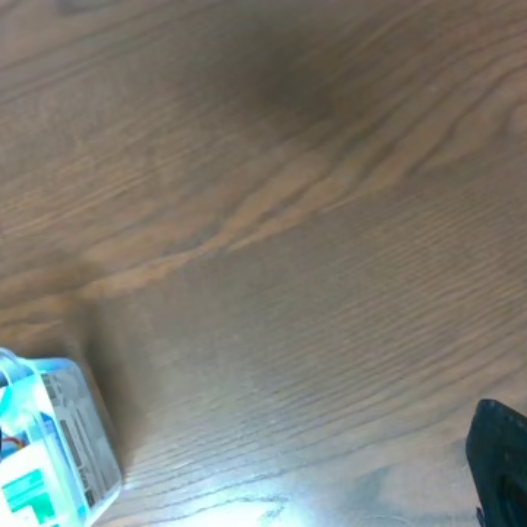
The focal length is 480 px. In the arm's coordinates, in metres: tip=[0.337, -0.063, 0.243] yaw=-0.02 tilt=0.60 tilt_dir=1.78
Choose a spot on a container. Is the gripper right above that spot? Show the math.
Container: at (69, 384)
Going straight down, the gripper lands at: (290, 365)
Error right in the picture ≈ -0.160 m
Error up in the picture ≈ -0.015 m
Picture right, in the arm's axes = (cos(yaw), sin(yaw)) = (cos(-0.02), sin(-0.02)) = (1.000, -0.020)
Picture up, in the arm's axes = (-sin(yaw), cos(yaw)) = (0.020, 1.000)
Move = error right × picture right + error up × picture up = -0.160 × (1.000, -0.020) + (-0.015) × (0.020, 1.000) = (-0.160, -0.012) m
Goal = tip + move = (0.337, -0.063) + (-0.160, -0.012) = (0.177, -0.075) m
Distance to move = √((-0.160)² + (-0.012)²) = 0.160 m
Lined up (within 0.02 m)? 0.160 ≥ 0.02, so no
